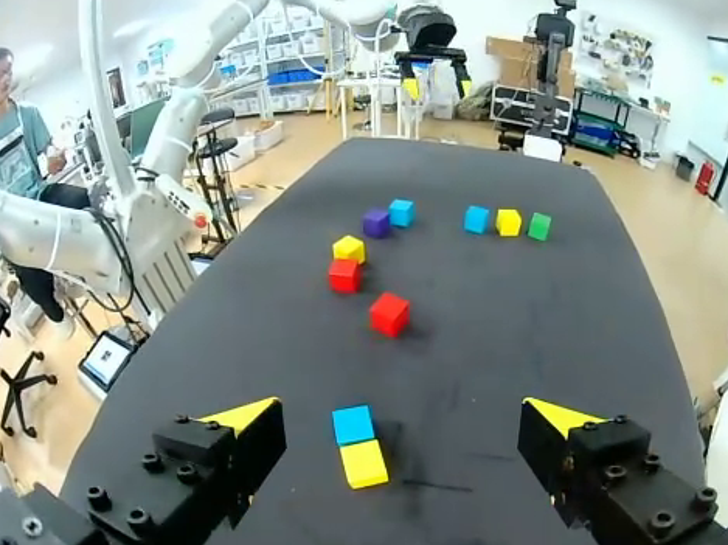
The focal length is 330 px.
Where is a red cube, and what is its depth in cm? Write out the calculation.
Location: (391, 311)
Edges: (380, 332), (398, 297)
Size in the image = √((398 - 380)² + (332 - 297)²) = 39 px
Physical size ≈ 4.1 cm
Depth = focal length × physical size / size in the image = 330 × 4.1 / 39 = 34.7 cm
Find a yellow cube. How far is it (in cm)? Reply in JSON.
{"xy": [364, 463], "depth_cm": 22.0}
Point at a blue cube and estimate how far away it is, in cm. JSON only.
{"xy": [353, 423], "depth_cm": 24.4}
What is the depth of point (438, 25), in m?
0.437
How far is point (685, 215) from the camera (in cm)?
233.0
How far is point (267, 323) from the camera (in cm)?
35.5
